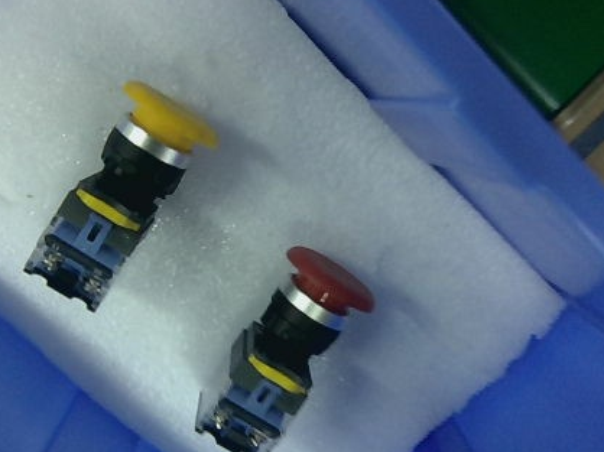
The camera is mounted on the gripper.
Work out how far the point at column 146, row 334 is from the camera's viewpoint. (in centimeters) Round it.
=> Roughly 27 cm
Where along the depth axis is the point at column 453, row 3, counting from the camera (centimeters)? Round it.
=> Roughly 22 cm
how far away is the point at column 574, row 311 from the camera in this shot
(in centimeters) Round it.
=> Roughly 27 cm
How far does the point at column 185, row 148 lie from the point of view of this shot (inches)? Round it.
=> Roughly 9 in
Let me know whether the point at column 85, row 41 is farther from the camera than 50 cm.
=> No
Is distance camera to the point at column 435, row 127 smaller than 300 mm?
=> Yes
